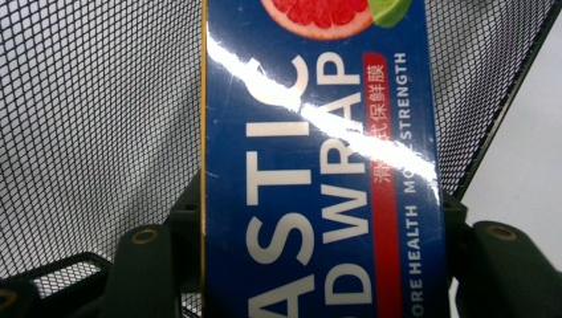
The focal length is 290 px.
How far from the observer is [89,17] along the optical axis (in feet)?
0.72

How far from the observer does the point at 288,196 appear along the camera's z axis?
67mm

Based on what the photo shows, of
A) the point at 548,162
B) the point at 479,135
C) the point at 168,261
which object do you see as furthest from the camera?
the point at 548,162

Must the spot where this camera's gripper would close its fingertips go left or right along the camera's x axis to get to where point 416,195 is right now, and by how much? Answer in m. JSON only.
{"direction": "right", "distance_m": 0.023}

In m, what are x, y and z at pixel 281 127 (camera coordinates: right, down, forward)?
(0.000, -0.007, 0.069)

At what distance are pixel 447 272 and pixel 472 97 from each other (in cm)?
14.7

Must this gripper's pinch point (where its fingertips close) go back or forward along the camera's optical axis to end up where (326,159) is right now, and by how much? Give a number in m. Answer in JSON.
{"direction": "back", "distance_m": 0.044}

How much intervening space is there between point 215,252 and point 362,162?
0.04 meters

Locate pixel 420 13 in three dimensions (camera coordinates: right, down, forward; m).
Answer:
(0.035, -0.036, 0.070)

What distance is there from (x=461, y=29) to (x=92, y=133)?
0.879 feet

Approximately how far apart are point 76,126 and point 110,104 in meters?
0.03

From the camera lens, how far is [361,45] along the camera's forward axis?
0.229 ft

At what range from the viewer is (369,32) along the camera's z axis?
7.0 centimetres

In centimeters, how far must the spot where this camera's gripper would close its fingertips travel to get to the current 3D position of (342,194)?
4.6

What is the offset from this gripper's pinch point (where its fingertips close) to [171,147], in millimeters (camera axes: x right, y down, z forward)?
(-87, -14, 95)

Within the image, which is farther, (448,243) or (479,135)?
(479,135)

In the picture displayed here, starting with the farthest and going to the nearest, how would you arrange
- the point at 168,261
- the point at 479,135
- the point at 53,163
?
1. the point at 53,163
2. the point at 479,135
3. the point at 168,261

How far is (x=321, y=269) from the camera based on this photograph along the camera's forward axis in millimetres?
66

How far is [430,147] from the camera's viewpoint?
0.224 ft

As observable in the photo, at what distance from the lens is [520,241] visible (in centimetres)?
6.6

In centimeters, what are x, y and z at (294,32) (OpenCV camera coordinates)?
(0.4, -3.1, 7.0)

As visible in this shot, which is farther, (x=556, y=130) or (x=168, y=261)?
(x=556, y=130)

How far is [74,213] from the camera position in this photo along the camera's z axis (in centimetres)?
21.4

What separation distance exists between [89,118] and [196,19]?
0.11m

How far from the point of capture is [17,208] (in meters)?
0.22

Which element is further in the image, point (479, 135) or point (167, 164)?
point (167, 164)

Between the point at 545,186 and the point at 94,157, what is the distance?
30.4cm
